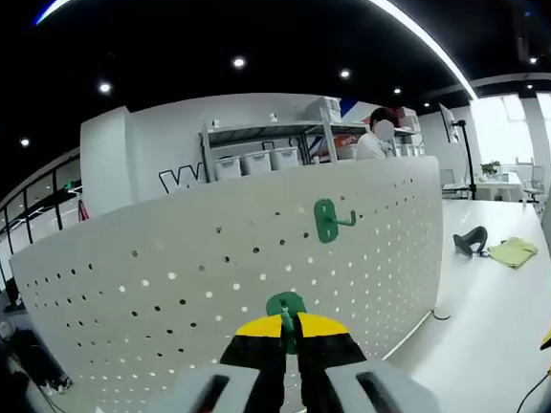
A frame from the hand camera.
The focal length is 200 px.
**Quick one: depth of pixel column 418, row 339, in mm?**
about 276 millimetres

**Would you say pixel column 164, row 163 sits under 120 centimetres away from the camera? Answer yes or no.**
no

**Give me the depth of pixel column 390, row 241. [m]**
about 0.243 metres

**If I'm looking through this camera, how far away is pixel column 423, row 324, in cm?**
about 31.2 centimetres

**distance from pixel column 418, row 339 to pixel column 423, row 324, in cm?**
about 5.3 centimetres

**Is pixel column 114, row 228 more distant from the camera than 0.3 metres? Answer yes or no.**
no

